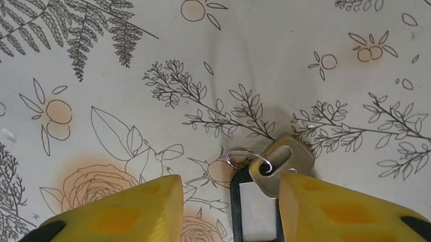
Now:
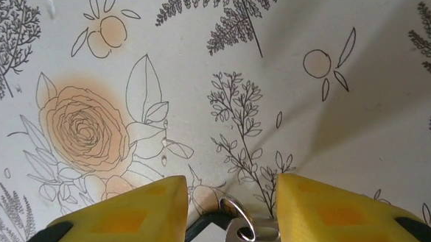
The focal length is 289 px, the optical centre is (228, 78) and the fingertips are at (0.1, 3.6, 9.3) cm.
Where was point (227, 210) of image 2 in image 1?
[242, 166]
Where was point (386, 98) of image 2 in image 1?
out of view
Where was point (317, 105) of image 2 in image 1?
[220, 35]
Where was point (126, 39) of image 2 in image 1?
[71, 109]
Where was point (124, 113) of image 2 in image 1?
[115, 162]
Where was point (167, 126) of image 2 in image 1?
[149, 143]
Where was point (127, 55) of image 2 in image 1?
[81, 119]
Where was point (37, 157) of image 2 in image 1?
out of view
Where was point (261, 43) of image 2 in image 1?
[149, 30]
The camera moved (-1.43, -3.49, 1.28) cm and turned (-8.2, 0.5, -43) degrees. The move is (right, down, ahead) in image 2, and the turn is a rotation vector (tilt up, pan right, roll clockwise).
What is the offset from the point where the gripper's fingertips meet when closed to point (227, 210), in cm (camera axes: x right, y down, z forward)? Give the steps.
Match in image 1: (242, 166)
Lens distortion: small
Without the rotation = (242, 166) rotated by (8.2, -0.5, 43) degrees = (192, 112)
Shift in y = 112 - 210 = -98 px
Pixels from centre = 112 - 78 = 34 px
Depth = (focal length × move down - pixels from centre × move ahead) / shift = (289 × (-3.49) - 34 × 1.28) / (-98) = (-1008.61 - 43.52) / (-98) = -1052.13 / (-98) = 10.7 cm
Right of the camera = (x - centre x) × depth / focal length = (227 - 228) × 10.7 / 289 = 0.0 cm
Down from the camera = (y - centre y) × depth / focal length = (210 - 78) × 10.7 / 289 = 4.9 cm
From the fingertips = (right, down, depth) - fingertips = (0.0, 4.9, 10.7) - (0.1, 3.6, 9.3) = (-0.1, 1.3, 1.4) cm
Would the fingertips close on that exact spot? no
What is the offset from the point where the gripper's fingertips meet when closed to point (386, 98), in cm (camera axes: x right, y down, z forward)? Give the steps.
Match in image 1: out of view, so can't triangulate
Depth ≈ 8.2 cm
Right of the camera = (x - centre x) × depth / focal length = (386 - 228) × 8.2 / 289 = 4.5 cm
Down from the camera = (y - centre y) × depth / focal length = (98 - 78) × 8.2 / 289 = 0.6 cm
From the fingertips = (right, down, depth) - fingertips = (4.5, 0.6, 8.2) - (0.1, 3.6, 9.3) = (4.4, -3.0, -1.1) cm
Would the fingertips close on that exact spot? no
